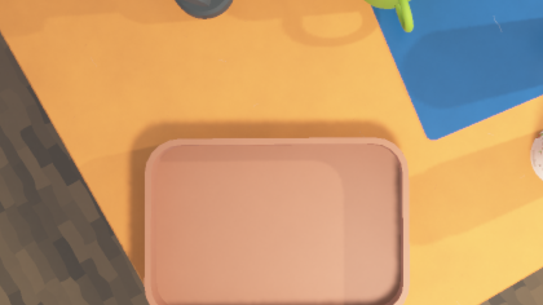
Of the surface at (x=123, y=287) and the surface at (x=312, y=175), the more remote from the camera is the surface at (x=123, y=287).
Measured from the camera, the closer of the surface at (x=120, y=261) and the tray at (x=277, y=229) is the tray at (x=277, y=229).
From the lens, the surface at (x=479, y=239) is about 44 inches away.
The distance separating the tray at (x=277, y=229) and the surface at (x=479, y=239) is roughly 9 inches.
